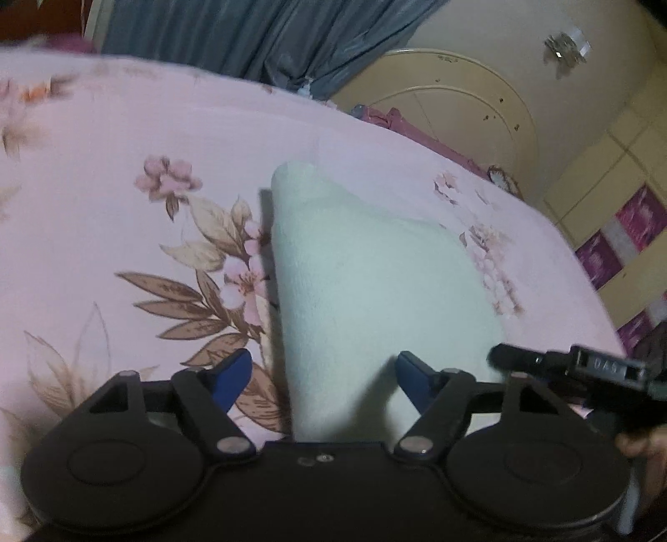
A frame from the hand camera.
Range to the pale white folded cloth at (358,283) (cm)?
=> 17.2 centimeters
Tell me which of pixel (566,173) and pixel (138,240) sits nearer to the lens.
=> pixel (138,240)
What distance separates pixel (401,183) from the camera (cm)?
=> 36.7 centimeters
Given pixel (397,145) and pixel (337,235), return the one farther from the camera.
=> pixel (397,145)
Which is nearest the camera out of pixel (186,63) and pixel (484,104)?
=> pixel (186,63)
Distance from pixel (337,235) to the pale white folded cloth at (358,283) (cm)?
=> 3.2 centimeters
